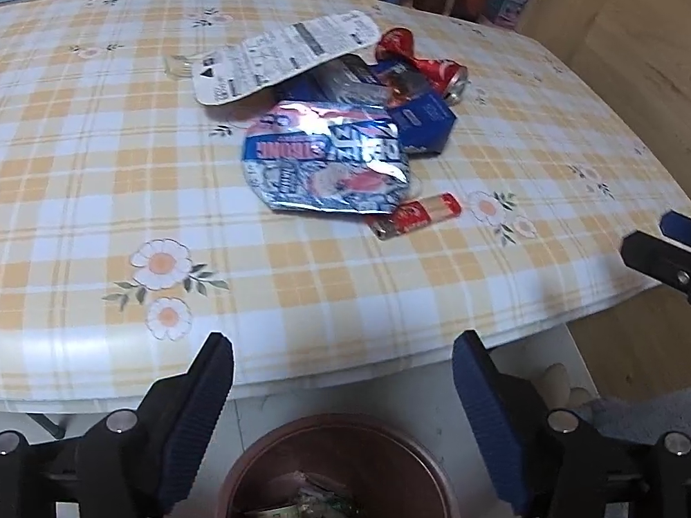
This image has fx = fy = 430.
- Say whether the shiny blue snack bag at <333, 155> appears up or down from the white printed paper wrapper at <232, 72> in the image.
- down
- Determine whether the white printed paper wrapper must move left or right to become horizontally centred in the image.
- right
